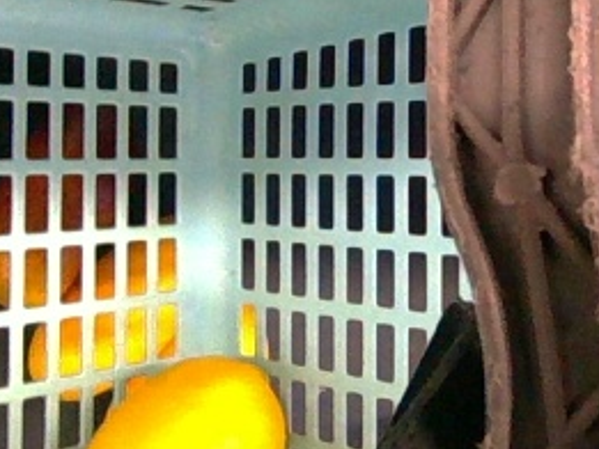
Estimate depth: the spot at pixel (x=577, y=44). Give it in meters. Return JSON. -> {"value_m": 0.07}
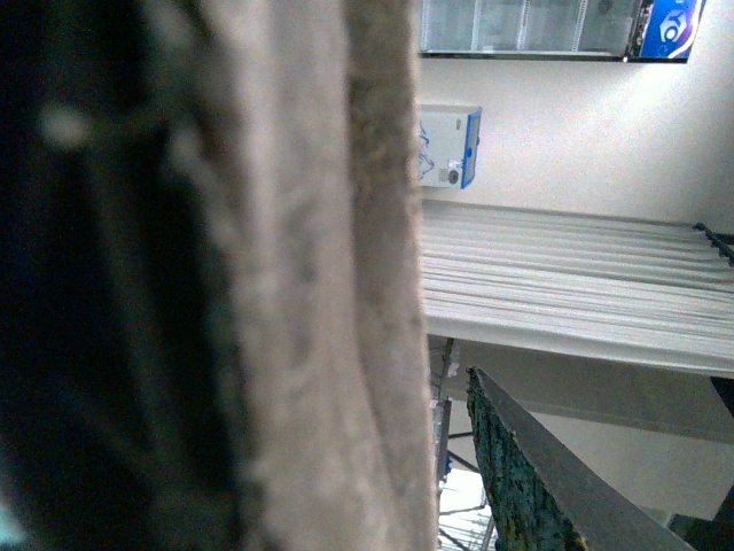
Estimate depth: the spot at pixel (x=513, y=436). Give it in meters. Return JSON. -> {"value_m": 0.08}
